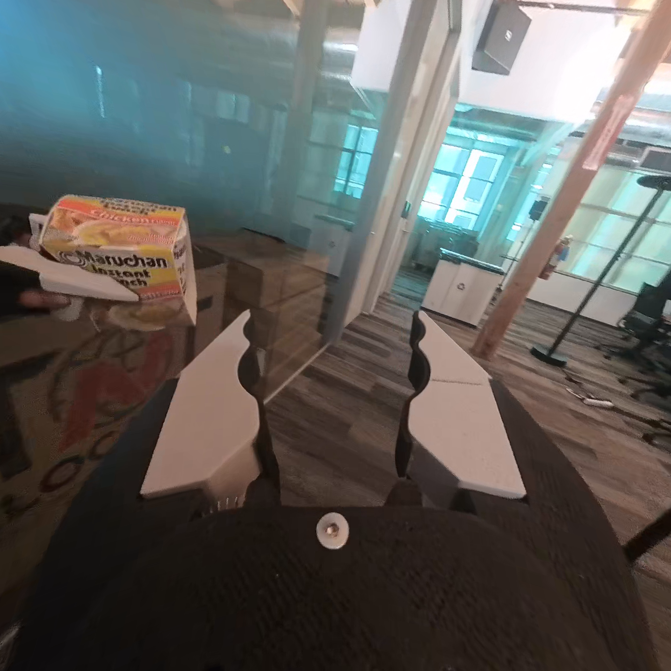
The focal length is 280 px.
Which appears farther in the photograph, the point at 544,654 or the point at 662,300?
the point at 662,300

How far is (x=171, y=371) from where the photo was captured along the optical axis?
97.6 centimetres

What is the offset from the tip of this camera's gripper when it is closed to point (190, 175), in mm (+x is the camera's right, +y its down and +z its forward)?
(-500, -538, 817)

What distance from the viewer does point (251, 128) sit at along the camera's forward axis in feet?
3.48

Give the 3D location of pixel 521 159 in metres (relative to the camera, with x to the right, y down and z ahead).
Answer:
(2.959, -2.792, 4.476)

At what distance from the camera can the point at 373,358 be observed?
231.4 cm

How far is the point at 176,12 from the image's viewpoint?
0.69 m

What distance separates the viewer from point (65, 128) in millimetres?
573

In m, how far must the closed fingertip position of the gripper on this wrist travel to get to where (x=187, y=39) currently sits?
1.04

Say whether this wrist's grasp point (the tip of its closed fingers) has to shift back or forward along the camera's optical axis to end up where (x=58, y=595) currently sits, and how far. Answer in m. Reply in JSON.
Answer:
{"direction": "back", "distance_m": 0.107}

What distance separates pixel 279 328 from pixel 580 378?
3.39m

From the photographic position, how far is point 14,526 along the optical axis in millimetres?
667

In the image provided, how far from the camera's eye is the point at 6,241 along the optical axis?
22.9cm

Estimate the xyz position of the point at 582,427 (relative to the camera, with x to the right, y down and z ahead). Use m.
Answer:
(1.893, 0.707, 2.161)

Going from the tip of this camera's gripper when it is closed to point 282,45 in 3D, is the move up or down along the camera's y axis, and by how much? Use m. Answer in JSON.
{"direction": "up", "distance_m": 1.041}

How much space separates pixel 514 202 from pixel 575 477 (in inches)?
228.96

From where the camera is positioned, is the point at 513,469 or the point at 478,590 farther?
the point at 513,469

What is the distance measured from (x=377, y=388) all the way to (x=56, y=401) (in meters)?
1.61

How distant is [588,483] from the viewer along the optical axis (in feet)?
5.32

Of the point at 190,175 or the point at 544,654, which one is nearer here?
the point at 544,654

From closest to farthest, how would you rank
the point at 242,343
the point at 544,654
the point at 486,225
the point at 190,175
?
the point at 544,654
the point at 242,343
the point at 190,175
the point at 486,225

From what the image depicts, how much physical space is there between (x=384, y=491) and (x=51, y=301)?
1.32 m

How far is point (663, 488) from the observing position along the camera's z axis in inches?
68.69

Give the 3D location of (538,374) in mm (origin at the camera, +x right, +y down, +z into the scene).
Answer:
(2079, 395, 2880)

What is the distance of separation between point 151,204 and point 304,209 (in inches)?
62.73

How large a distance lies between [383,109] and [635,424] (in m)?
3.21

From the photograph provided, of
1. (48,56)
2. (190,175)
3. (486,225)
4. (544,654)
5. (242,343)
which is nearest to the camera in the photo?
(544,654)
